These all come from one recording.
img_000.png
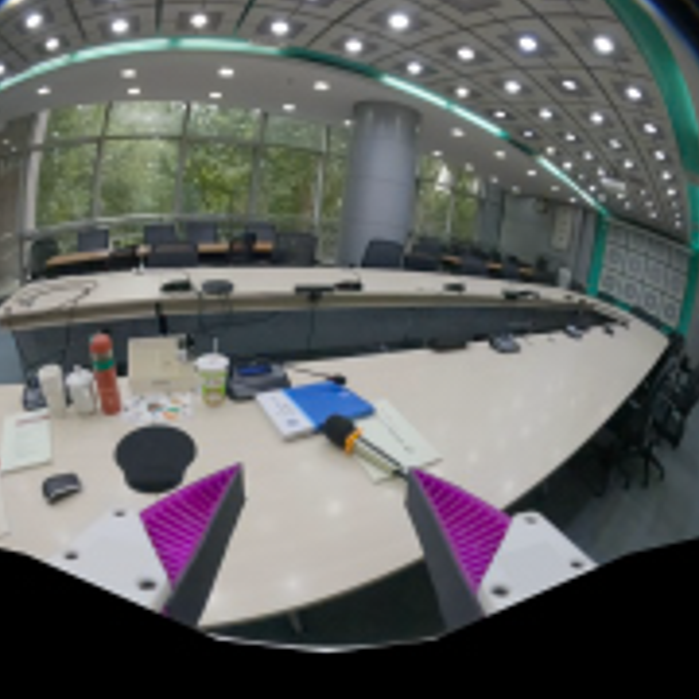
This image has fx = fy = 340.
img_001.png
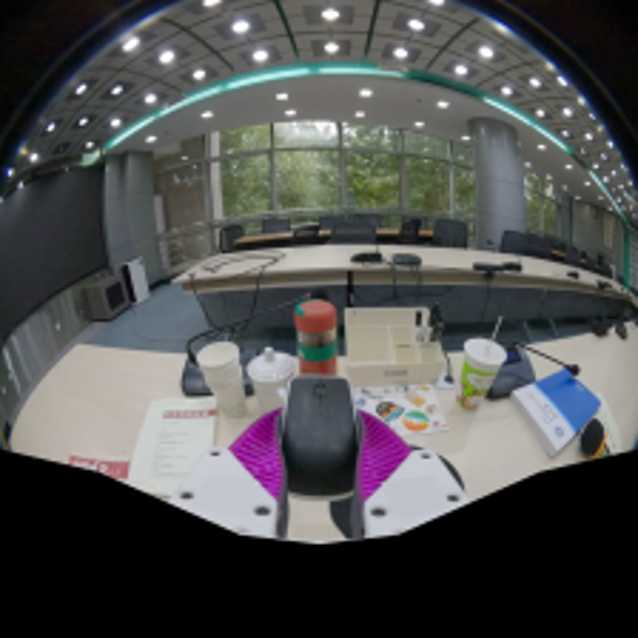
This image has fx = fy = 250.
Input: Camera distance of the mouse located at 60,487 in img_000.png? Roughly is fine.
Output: About 46 centimetres
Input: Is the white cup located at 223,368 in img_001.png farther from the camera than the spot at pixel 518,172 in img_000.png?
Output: No
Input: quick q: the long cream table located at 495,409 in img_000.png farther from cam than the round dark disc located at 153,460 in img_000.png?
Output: Yes
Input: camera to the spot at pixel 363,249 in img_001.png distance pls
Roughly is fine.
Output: About 211 centimetres
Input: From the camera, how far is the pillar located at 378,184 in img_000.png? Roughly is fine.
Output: About 421 centimetres
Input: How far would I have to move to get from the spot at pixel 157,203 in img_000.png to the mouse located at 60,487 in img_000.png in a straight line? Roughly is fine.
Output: About 533 centimetres
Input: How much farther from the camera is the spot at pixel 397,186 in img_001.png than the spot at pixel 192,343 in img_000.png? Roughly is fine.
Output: 361 centimetres
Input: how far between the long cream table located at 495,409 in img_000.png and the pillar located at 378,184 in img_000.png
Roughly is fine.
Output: About 393 centimetres
